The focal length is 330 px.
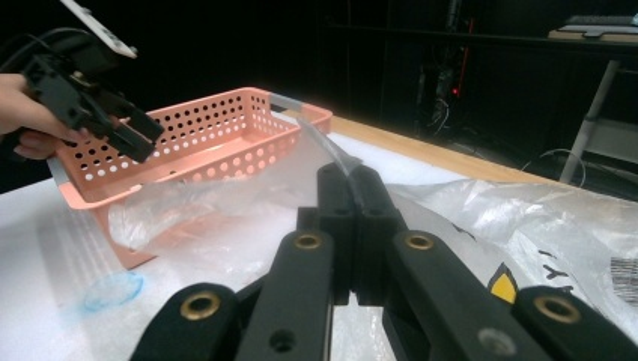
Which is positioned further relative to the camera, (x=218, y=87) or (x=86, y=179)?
(x=218, y=87)

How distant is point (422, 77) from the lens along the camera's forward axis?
1.72 metres

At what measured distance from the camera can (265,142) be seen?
14.17 inches

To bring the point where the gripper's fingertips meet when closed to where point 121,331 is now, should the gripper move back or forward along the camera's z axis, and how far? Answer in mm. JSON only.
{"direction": "forward", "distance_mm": 141}

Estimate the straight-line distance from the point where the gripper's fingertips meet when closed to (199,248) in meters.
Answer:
0.26

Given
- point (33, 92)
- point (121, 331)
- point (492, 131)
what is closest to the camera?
point (121, 331)

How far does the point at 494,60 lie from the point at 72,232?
1.89 metres

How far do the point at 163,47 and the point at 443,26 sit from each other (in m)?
1.51

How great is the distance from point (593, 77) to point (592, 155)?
0.33 meters

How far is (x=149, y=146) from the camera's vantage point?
32.5 cm

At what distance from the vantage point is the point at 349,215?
82mm

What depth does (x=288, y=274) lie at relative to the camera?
6.2cm

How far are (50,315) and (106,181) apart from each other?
21.6 cm

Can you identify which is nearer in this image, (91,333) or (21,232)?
(91,333)

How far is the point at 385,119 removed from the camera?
1.54 meters

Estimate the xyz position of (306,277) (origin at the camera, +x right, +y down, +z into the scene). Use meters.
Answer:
(-0.002, 0.018, 0.062)

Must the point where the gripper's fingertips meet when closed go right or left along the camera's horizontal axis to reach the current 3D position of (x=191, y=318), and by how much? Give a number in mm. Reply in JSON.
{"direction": "left", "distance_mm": 30}

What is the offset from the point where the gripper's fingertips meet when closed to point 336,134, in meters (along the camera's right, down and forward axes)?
(0.023, -0.087, 0.462)

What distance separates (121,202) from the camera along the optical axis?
0.898 feet

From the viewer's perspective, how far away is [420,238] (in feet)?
0.24

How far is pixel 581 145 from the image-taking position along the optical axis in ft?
4.41

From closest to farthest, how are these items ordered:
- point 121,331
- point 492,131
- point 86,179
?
1. point 121,331
2. point 86,179
3. point 492,131

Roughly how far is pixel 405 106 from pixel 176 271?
153.7 centimetres

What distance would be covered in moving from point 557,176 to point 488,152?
35.0 cm

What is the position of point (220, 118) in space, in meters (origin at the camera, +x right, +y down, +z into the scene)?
(-0.160, -0.101, 0.533)

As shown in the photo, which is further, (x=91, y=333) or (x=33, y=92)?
(x=33, y=92)

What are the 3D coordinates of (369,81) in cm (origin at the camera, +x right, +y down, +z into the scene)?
(22.4, -43.2, 143.6)
